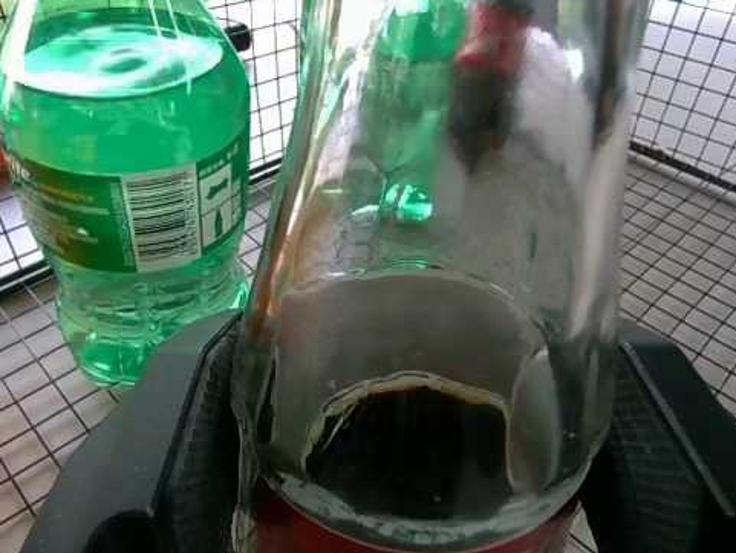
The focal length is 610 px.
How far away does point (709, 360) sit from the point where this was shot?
9.8 in

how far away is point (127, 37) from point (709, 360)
9.5 in

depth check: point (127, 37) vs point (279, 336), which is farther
Point (127, 37)

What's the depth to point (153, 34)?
5.2 in

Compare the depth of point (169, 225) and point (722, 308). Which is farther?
Point (722, 308)

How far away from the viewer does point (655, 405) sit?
2.7 in

